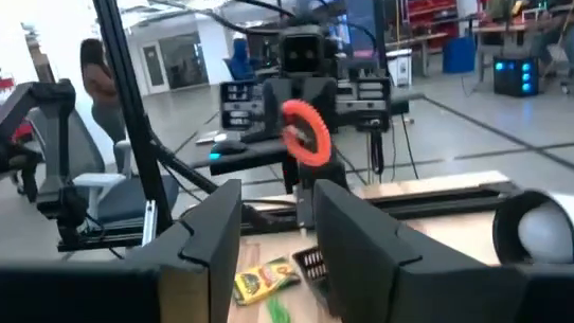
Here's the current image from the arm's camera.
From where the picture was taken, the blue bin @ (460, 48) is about 538 cm away.
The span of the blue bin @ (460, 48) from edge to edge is 48 cm.
